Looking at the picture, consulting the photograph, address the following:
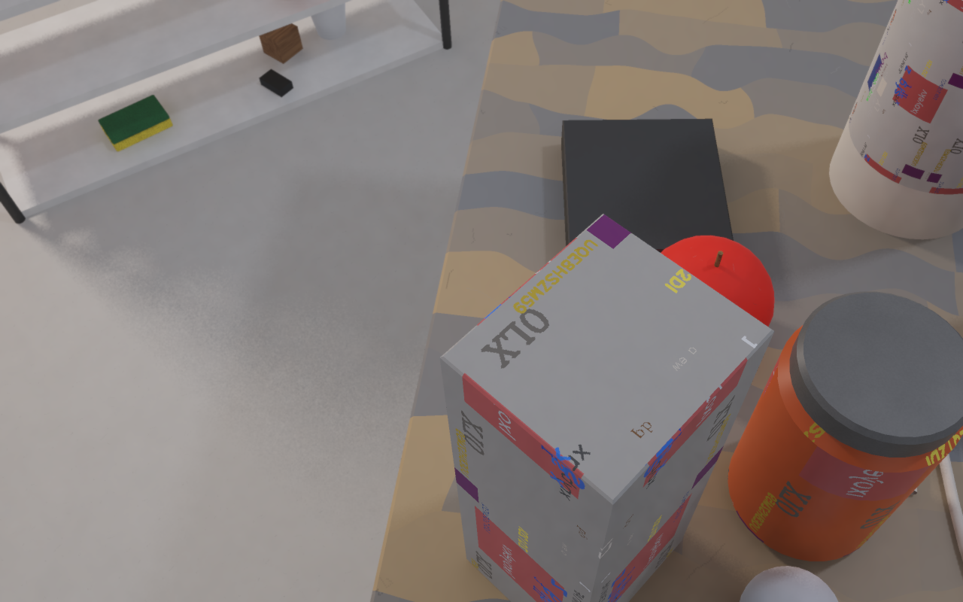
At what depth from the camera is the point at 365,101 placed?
1.629 m

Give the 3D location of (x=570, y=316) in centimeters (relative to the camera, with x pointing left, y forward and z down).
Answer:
(-2.8, 28.4, 0.5)

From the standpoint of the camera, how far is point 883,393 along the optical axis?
33.5 centimetres

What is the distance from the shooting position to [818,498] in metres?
0.372

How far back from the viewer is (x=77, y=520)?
3.969 ft

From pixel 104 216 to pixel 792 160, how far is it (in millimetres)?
1234

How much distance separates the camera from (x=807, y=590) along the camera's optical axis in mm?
382

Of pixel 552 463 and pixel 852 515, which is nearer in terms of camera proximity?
pixel 552 463

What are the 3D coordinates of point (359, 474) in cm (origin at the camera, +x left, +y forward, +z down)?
(16.4, 123.4, 23.3)

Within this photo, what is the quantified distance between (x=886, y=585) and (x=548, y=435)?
0.821ft

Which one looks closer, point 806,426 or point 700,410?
point 700,410

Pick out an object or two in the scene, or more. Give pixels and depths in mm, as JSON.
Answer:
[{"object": "box", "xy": [644, 178], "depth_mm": 536}]

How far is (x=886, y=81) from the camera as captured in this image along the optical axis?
18.78 inches

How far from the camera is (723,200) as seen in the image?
0.525 meters

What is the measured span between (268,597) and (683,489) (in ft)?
3.043

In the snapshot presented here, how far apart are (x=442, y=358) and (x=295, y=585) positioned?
0.965 m

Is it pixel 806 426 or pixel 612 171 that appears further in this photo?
pixel 612 171

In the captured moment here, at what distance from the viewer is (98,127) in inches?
62.69
